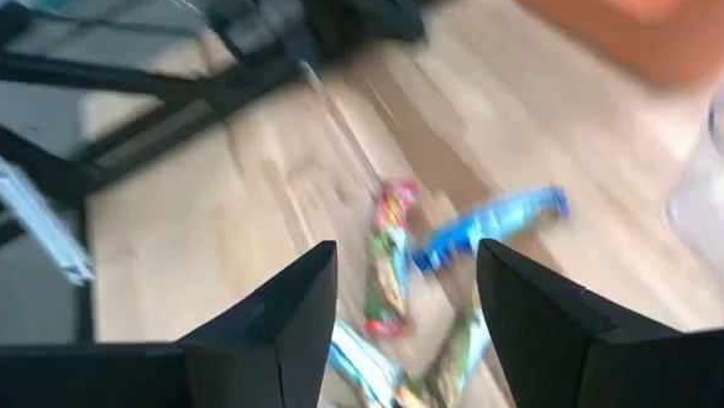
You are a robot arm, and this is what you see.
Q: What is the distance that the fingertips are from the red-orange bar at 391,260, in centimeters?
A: 21.7 cm
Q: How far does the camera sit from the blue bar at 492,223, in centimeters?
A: 31.4 cm
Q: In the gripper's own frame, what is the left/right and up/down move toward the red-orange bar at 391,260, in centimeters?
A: 0.6 cm to the right, 11.3 cm down
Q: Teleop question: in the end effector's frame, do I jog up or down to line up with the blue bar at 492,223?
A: down
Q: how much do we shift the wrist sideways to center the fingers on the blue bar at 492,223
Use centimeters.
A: 8.4 cm to the right
